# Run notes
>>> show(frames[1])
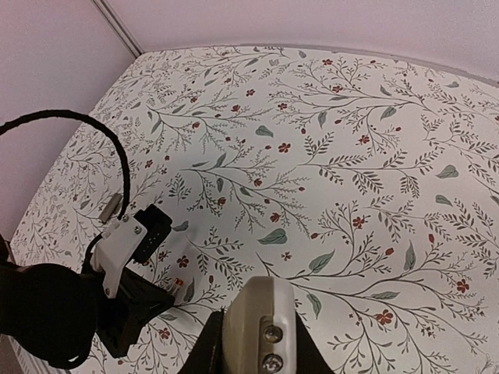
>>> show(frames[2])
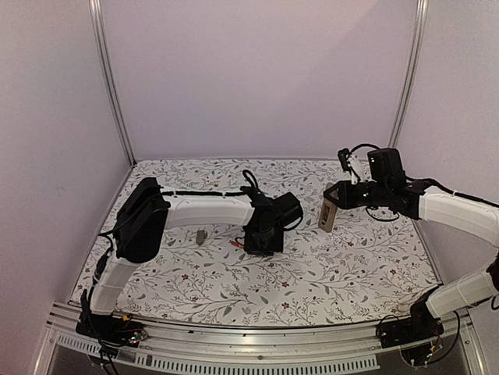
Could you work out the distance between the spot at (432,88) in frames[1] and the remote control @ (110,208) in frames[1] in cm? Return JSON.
{"value_cm": 55.5}

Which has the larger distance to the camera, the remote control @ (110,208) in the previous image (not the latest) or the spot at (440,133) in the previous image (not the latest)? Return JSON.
{"value": "remote control @ (110,208) in the previous image (not the latest)"}

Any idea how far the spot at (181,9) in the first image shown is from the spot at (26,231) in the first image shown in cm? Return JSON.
{"value_cm": 68.0}

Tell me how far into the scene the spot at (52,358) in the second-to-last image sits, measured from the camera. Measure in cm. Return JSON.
{"value_cm": 9.5}

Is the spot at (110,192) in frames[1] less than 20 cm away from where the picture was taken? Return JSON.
{"value": false}

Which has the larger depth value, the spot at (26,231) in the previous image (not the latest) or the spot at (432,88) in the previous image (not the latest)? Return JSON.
{"value": "spot at (26,231) in the previous image (not the latest)"}

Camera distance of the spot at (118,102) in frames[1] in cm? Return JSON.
{"value_cm": 60.6}

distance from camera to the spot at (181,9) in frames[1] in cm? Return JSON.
{"value_cm": 53.2}

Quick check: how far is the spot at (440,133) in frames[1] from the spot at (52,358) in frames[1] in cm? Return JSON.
{"value_cm": 43.4}

